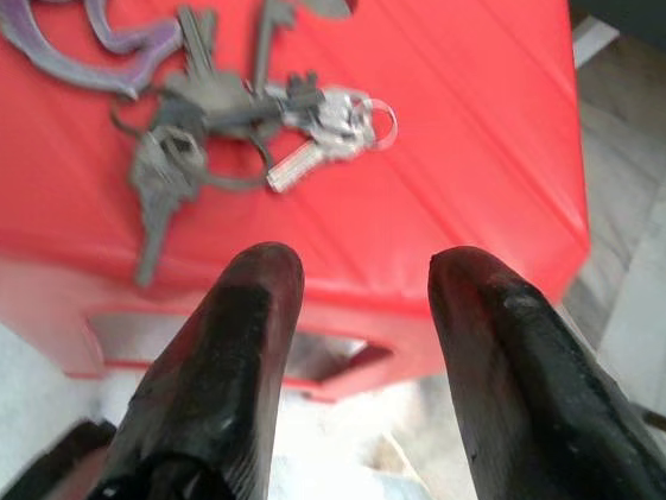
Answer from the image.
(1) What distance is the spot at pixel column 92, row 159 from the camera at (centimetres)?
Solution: 15.9 centimetres
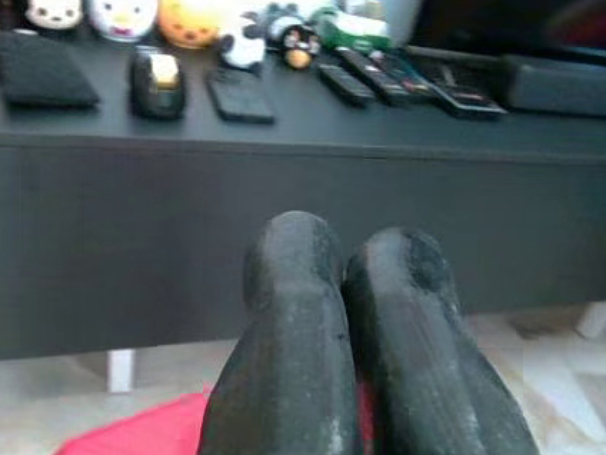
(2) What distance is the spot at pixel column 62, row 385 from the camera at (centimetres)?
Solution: 103.0 centimetres
